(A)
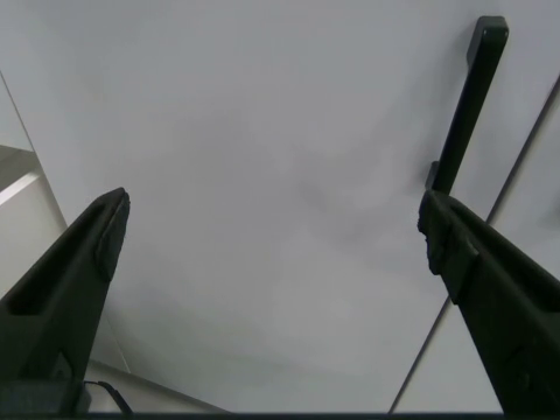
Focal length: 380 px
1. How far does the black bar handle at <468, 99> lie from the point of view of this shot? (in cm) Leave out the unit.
19.6
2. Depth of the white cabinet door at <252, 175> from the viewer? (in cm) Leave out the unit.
28.6
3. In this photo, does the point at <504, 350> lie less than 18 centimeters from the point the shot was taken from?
yes
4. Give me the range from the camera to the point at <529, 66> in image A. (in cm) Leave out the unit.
20.3
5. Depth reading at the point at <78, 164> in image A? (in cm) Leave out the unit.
33.2
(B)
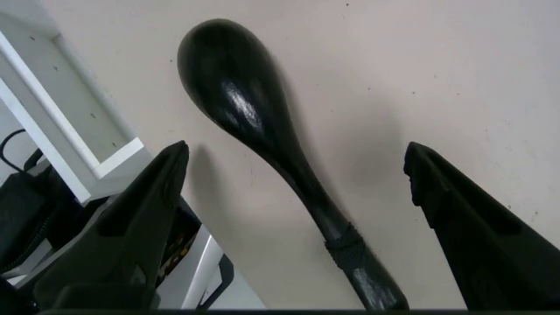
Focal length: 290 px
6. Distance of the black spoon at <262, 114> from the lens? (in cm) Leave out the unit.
10.3
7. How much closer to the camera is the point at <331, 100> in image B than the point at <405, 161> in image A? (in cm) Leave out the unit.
12.4
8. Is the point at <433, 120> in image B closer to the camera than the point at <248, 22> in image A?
yes
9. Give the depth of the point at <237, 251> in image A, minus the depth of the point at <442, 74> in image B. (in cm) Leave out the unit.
22.4
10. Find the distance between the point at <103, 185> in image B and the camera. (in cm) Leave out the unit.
42.4
